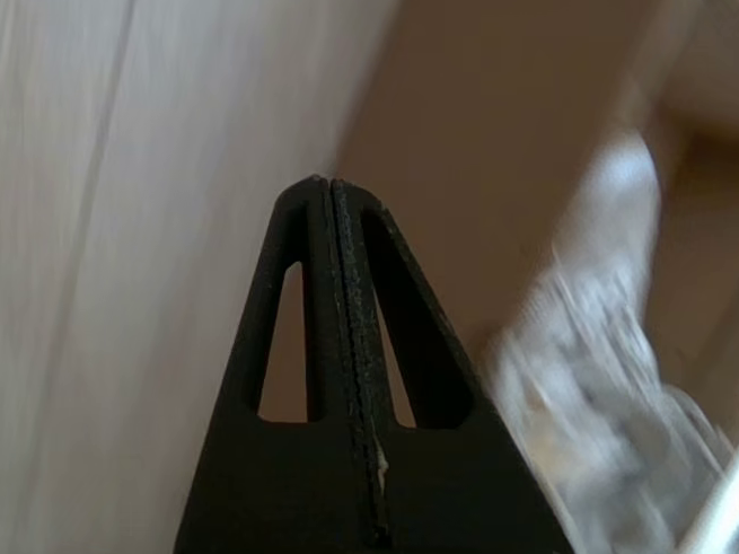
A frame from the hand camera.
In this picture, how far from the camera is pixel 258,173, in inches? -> 12.7 inches.
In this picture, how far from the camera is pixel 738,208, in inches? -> 20.6 inches.
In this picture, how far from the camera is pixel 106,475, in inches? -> 13.2 inches.
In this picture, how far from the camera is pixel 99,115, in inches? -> 10.1 inches.
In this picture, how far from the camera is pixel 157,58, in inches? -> 10.4 inches.
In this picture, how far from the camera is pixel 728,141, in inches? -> 20.2 inches.
